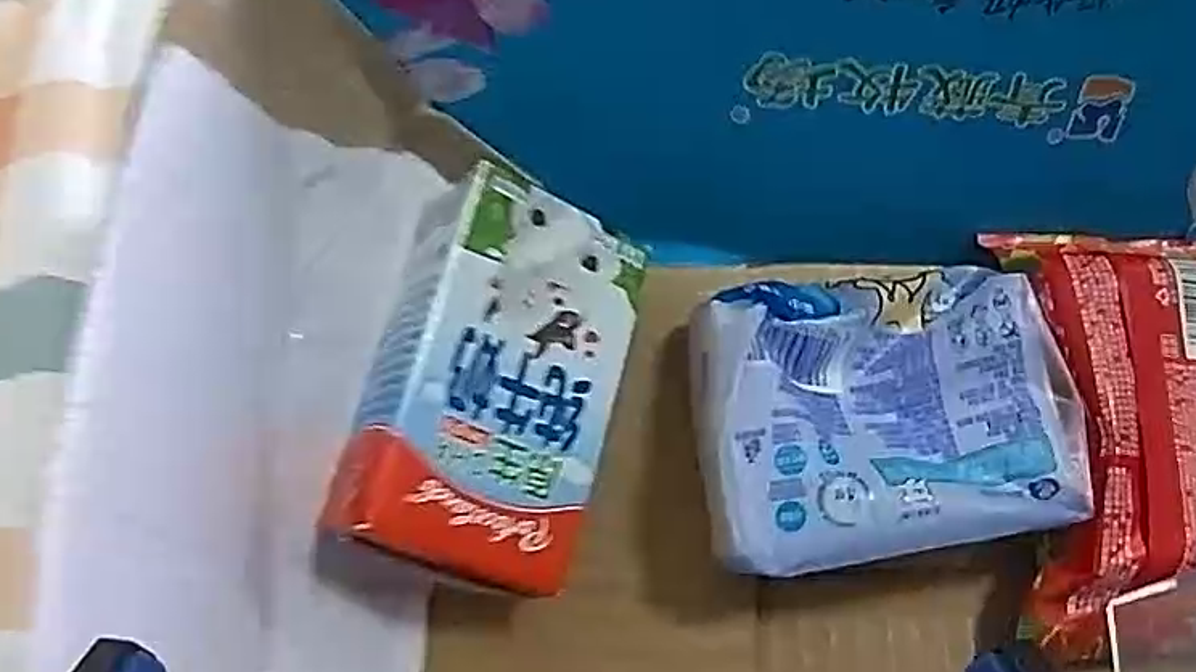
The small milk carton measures 2.0 inches across.
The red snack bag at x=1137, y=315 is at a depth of 8.5 inches.
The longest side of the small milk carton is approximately 3.3 inches.
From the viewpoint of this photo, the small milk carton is 7.8 inches away.
